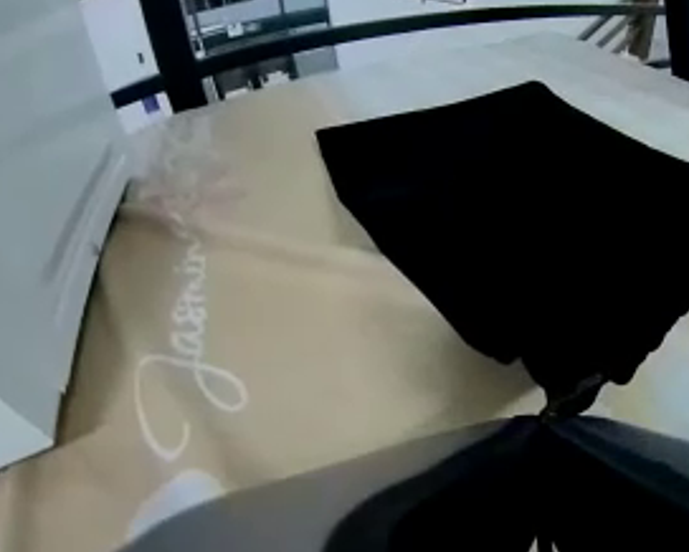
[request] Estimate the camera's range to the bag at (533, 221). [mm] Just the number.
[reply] 197
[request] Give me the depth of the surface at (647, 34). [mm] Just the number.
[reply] 1917
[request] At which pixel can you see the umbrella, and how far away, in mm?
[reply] not in this picture
